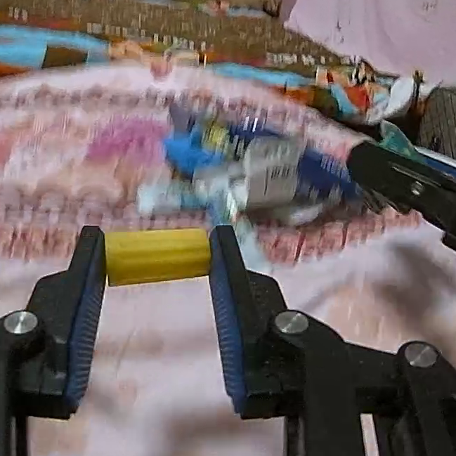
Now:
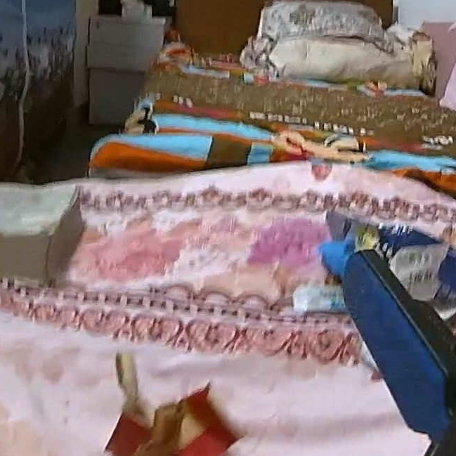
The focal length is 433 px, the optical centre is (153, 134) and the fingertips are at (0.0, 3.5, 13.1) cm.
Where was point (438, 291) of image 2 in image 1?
[297, 189]
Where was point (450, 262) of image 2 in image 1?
[307, 162]
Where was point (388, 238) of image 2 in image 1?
[239, 132]
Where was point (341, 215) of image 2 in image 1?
[185, 112]
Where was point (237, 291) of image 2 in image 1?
[75, 188]
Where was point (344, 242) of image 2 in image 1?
[190, 136]
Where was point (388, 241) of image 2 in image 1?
[239, 134]
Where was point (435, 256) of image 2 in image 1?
[293, 149]
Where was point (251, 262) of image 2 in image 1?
[88, 160]
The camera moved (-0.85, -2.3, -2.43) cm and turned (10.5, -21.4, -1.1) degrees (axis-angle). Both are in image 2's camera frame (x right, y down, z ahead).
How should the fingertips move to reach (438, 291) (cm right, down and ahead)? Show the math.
Same point in image 1: (297, 189)
Lens distortion: too large to triangulate
Depth by eye ≈ 22.2 cm
Right of the camera ≈ 18.5 cm
Down from the camera ≈ 10.2 cm
Offset = (right, down, depth) − fingertips = (18.5, 10.2, 22.2) − (0.0, 3.5, 13.1) = (18.5, 6.7, 9.1) cm
Would the fingertips close on that exact spot? no
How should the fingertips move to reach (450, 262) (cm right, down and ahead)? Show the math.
Same point in image 1: (307, 162)
Lens distortion: too large to triangulate
Depth by eye ≈ 22.7 cm
Right of the camera ≈ 19.6 cm
Down from the camera ≈ 8.4 cm
Offset = (right, down, depth) − fingertips = (19.6, 8.4, 22.7) − (0.0, 3.5, 13.1) = (19.6, 4.9, 9.6) cm
Would the fingertips close on that exact spot? no
